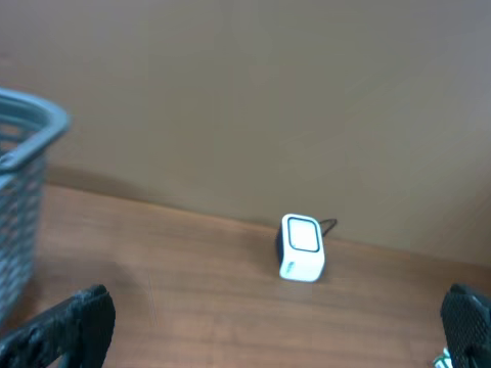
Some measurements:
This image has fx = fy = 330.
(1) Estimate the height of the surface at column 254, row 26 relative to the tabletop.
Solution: 16.7 in.
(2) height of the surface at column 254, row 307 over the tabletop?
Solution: 0.0 in.
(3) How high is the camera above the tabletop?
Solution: 18.6 in.
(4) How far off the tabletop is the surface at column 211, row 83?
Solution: 12.0 in.
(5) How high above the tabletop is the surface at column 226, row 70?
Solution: 13.3 in.
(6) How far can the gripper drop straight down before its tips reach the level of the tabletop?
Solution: 15.8 in.
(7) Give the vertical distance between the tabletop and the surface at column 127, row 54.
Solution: 12.3 in.
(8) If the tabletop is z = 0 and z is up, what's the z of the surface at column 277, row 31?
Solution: 16.9 in.
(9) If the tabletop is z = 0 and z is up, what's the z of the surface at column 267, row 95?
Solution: 12.3 in.
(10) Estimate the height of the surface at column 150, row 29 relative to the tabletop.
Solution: 14.4 in.
